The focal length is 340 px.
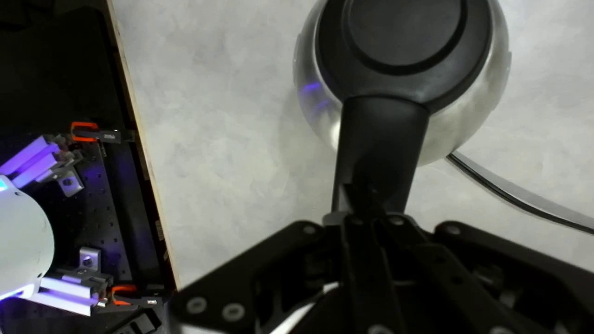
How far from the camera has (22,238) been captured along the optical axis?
0.445 metres

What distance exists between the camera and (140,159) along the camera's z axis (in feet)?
1.649

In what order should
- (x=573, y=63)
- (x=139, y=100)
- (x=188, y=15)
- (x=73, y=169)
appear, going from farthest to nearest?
(x=73, y=169), (x=139, y=100), (x=188, y=15), (x=573, y=63)

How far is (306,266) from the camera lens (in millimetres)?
120

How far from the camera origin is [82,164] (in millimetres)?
505

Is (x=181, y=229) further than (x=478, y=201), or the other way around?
(x=181, y=229)

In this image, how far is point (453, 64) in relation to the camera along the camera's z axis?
158 mm

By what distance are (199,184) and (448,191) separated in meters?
0.304

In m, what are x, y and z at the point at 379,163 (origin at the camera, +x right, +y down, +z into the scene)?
(0.041, -0.003, 0.168)

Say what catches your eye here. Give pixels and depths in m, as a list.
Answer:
- orange clamps (95, 134): 0.460 m

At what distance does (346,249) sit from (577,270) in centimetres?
6.6

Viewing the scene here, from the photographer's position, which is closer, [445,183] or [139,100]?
[445,183]

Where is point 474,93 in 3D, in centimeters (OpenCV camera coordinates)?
(8.8, -3.7, 16.9)

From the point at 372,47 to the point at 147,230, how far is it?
1.481 feet

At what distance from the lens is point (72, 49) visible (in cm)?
48.7

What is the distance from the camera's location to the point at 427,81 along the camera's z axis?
160mm

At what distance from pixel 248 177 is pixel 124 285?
26.8cm

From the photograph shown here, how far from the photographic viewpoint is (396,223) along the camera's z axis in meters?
0.126
